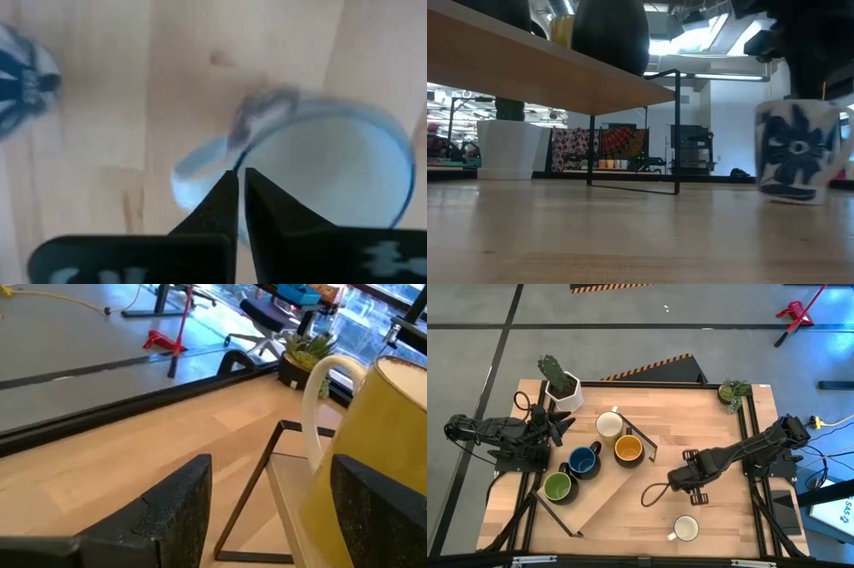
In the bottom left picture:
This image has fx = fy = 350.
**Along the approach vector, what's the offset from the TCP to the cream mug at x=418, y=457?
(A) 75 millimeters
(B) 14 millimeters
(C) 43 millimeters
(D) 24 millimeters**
(C) 43 millimeters

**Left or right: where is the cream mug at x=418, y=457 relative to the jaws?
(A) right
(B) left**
(A) right

